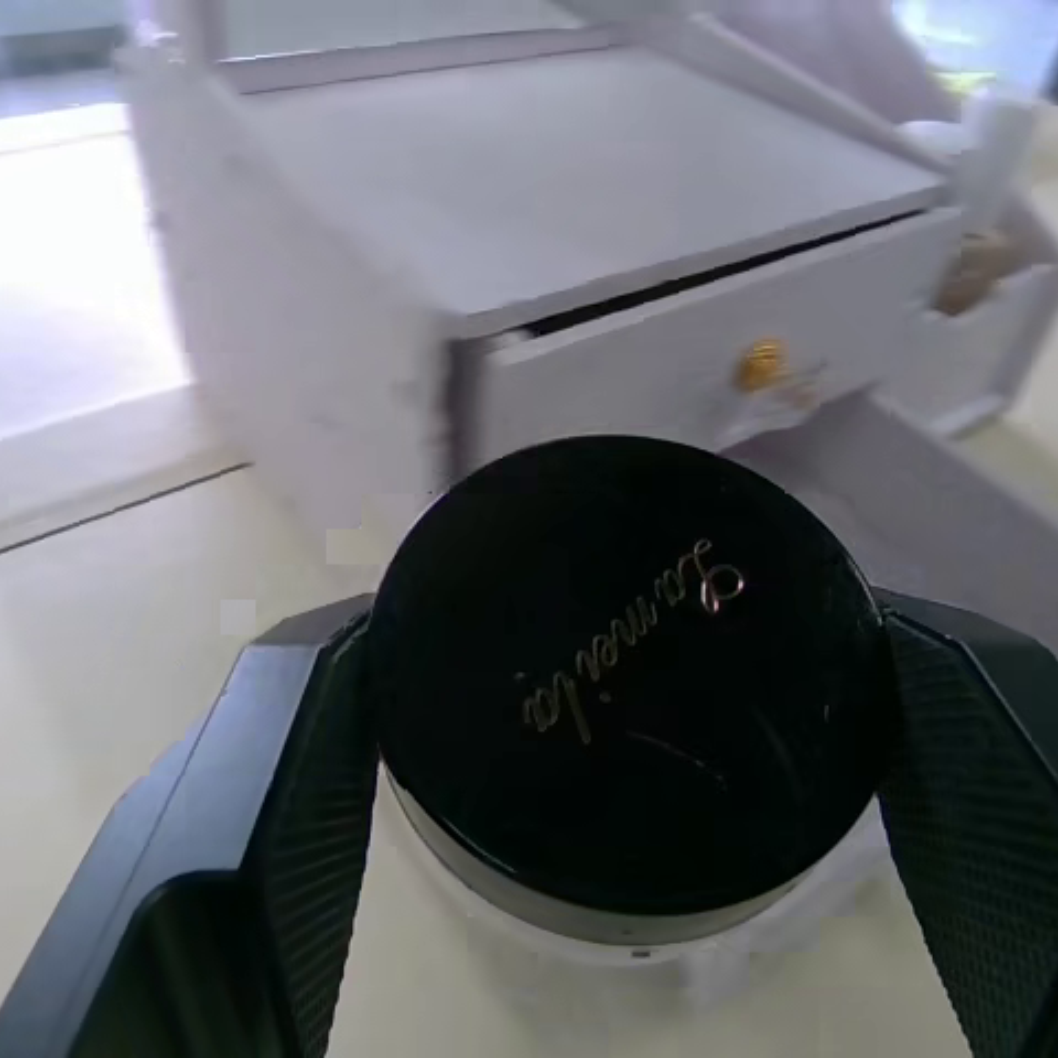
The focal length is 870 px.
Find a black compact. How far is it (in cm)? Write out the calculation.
Location: (629, 684)
Edges: (610, 437), (610, 942)
Size in pixels = 942 - 437 = 505 px
Real size ~ 4.9 cm
Depth = focal length * real size / size in pixels = 870 * 4.9 / 505 = 8.4 cm
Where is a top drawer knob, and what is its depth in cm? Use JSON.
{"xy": [765, 362], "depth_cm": 20.3}
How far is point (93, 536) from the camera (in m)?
0.277
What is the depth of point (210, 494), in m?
0.293
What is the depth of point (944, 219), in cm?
22.1
